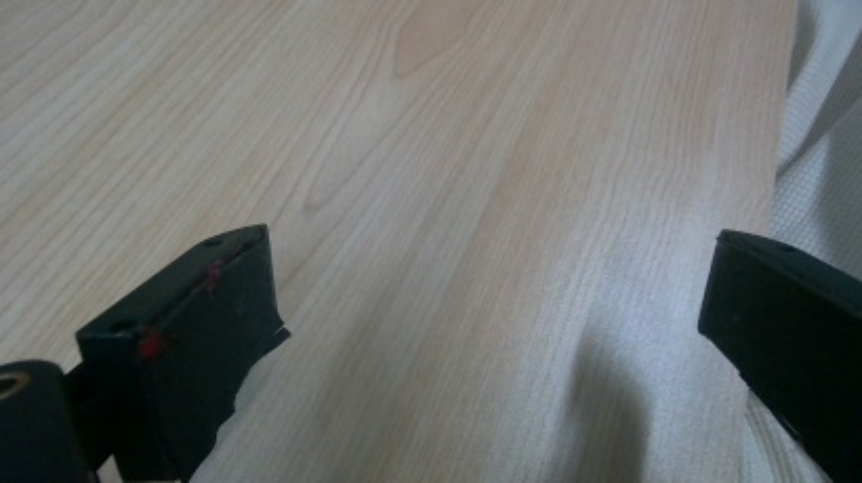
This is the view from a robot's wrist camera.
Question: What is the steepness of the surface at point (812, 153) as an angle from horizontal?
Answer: About 6°.

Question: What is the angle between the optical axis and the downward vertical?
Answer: About 26°.

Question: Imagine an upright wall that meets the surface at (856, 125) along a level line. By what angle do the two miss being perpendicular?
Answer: About 20°.

